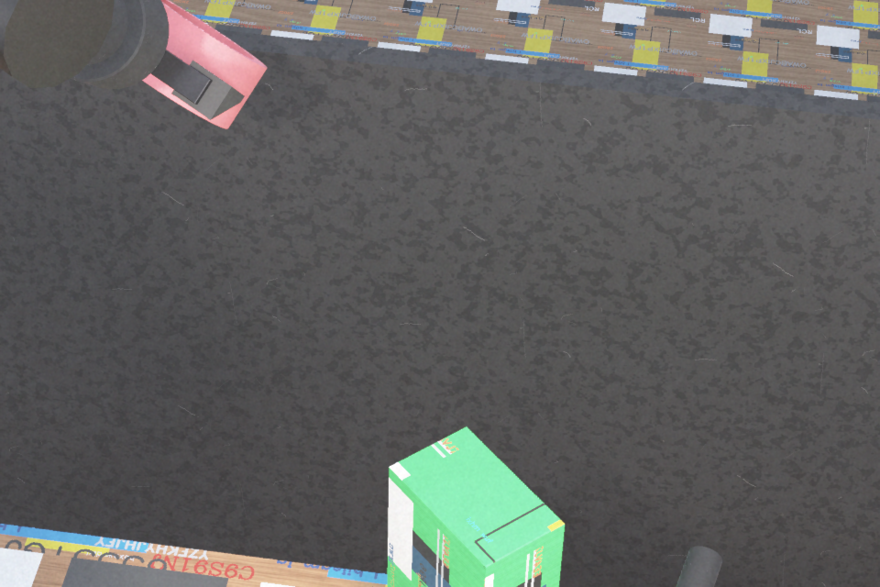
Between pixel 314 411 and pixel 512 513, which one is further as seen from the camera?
pixel 314 411

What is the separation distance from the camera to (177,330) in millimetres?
1837

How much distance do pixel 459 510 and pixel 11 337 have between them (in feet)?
1.982

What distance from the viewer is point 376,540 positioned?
197.4 centimetres

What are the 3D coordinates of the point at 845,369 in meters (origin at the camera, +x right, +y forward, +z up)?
(0.313, 1.757, -0.058)

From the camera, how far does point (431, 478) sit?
1417 millimetres

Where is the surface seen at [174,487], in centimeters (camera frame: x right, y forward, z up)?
(-22.9, 196.6, -16.7)

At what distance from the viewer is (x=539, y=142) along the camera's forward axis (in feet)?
5.419

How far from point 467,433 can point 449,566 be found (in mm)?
89

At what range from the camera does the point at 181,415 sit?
6.246 feet

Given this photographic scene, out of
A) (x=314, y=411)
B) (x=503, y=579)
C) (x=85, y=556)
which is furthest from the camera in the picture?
(x=314, y=411)

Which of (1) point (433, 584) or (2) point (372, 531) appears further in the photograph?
(2) point (372, 531)

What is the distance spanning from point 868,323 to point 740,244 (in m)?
0.122

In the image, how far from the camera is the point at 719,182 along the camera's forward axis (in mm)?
1652

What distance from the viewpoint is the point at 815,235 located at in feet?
5.485

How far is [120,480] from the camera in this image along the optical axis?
1.970 metres

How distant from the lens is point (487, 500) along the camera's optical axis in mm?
1405

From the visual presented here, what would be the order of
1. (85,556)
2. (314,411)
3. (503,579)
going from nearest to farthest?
1. (503,579)
2. (85,556)
3. (314,411)

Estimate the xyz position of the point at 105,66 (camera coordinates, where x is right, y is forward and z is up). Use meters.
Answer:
(-0.193, 1.317, 0.131)

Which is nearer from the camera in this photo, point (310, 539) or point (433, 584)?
point (433, 584)

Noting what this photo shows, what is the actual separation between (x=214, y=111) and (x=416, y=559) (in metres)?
0.315

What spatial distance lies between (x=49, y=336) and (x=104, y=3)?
0.702m

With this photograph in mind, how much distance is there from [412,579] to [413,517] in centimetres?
5.8
